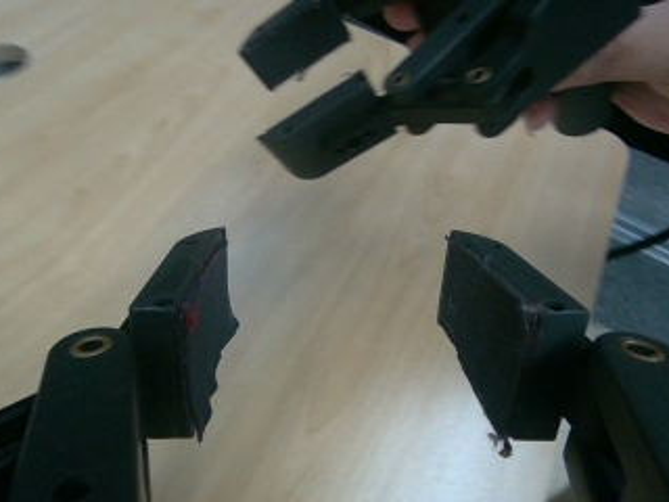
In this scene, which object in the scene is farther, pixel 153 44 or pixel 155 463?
pixel 153 44

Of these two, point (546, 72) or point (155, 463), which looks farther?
point (155, 463)

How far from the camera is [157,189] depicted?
326mm

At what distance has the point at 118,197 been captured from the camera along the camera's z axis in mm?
316

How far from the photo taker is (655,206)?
1.250 m

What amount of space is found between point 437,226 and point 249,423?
19.5 cm

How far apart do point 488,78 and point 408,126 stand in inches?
1.18

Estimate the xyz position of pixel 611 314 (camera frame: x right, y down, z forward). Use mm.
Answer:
(644, 149, 1115)

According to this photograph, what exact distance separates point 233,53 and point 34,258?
26.0 centimetres

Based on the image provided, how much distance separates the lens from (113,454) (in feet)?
0.153

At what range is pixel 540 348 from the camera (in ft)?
0.247

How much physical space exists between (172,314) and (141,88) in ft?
1.229

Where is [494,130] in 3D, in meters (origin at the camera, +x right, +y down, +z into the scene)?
(0.046, -0.035, 0.136)

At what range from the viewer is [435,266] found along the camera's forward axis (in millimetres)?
327

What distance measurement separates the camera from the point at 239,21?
1.487 ft

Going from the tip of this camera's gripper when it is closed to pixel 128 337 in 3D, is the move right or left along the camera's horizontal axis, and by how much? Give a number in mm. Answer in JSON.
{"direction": "left", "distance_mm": 31}

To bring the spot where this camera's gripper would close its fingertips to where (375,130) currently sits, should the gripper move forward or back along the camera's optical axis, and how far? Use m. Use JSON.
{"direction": "forward", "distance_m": 0.034}

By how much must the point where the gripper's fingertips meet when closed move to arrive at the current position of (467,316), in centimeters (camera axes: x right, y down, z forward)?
(2.7, 0.6, -1.8)

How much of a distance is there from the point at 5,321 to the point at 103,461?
273 millimetres

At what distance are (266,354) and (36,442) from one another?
22.9 cm

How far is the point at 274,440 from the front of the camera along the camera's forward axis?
247mm

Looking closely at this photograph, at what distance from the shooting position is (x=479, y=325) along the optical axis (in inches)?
3.56

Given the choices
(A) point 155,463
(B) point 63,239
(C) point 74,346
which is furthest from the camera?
(B) point 63,239

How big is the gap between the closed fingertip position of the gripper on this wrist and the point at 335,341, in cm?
17.7

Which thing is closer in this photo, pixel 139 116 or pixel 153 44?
pixel 139 116

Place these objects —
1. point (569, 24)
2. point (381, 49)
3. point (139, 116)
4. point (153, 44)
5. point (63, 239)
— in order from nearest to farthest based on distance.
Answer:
point (569, 24)
point (63, 239)
point (139, 116)
point (153, 44)
point (381, 49)

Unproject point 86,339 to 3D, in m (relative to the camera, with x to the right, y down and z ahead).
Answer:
(-0.037, 0.013, 0.065)
